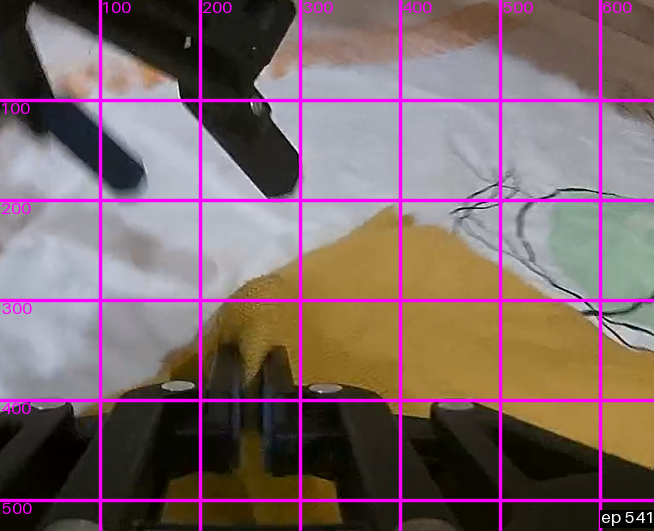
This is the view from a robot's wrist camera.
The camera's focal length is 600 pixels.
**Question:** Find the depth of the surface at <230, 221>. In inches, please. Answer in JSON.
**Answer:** {"answer_in": 12.5}

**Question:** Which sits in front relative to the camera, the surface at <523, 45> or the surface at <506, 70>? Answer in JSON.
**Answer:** {"answer": "surface at <506, 70>"}

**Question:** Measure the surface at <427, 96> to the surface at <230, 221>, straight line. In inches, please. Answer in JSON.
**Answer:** {"answer_in": 14.5}

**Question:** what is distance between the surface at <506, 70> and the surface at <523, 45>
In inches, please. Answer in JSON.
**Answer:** {"answer_in": 6.6}

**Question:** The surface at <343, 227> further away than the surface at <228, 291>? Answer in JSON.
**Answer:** {"answer": true}

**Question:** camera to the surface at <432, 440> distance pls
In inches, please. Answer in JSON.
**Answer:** {"answer_in": 3.5}

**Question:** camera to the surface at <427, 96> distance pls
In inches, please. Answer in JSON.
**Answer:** {"answer_in": 24.1}

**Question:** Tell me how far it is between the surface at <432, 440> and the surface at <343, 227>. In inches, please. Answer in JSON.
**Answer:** {"answer_in": 10.4}

